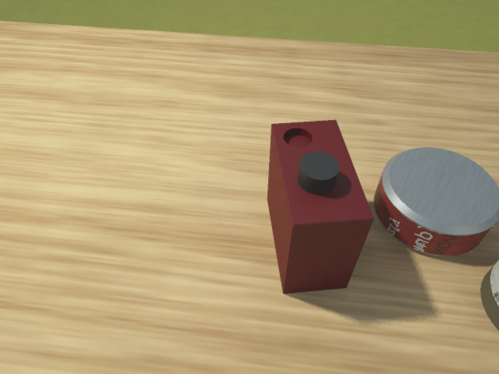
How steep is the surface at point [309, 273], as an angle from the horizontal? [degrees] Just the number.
90
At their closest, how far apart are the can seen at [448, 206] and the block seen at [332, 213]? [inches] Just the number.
1.5
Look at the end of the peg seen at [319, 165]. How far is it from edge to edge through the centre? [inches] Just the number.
0.9
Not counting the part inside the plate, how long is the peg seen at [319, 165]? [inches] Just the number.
0.5
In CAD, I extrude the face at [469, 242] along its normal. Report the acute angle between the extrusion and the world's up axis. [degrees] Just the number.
90
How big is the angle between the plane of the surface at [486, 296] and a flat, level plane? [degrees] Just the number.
90
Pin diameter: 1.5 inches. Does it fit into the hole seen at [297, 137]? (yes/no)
No.
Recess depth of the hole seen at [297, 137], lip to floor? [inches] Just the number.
0.2
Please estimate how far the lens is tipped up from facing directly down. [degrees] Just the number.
41
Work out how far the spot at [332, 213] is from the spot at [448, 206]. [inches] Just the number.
4.4
